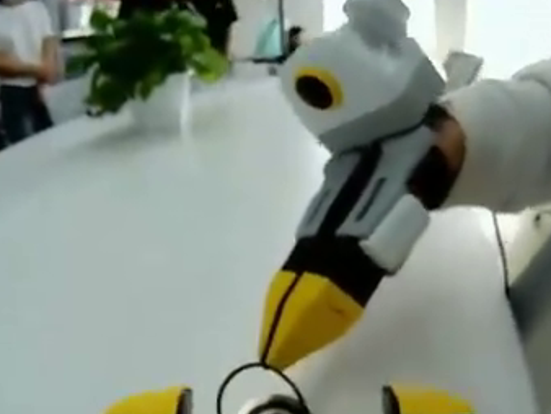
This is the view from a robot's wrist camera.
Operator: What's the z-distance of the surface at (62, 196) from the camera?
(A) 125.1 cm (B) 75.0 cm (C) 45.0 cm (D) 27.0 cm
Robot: C
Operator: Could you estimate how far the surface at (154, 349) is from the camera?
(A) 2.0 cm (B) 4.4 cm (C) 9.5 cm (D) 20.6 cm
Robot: D
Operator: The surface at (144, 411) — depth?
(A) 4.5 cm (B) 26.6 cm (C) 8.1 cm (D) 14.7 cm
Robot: C
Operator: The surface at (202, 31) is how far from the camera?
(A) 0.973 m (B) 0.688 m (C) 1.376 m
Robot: B
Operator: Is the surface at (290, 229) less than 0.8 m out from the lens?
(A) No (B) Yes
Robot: B
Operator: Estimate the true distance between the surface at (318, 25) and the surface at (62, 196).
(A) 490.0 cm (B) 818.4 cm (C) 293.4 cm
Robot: A
